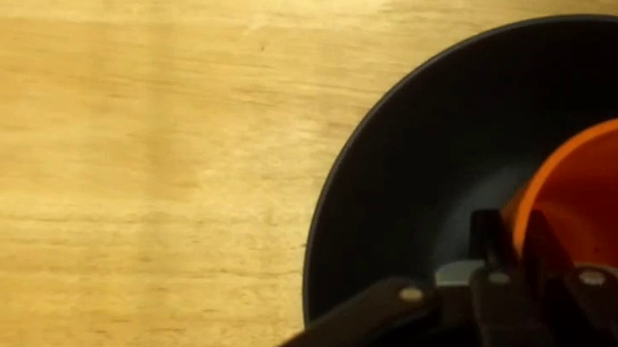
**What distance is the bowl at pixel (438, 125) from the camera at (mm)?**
Somewhere near 216 mm.

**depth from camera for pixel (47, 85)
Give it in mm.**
Depth: 287 mm.

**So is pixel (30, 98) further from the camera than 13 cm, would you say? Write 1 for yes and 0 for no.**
1

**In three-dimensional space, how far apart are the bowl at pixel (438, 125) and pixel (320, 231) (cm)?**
About 6 cm.

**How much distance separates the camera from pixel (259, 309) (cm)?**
Estimated at 26 cm.

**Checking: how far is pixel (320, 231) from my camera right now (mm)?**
Its depth is about 195 mm.

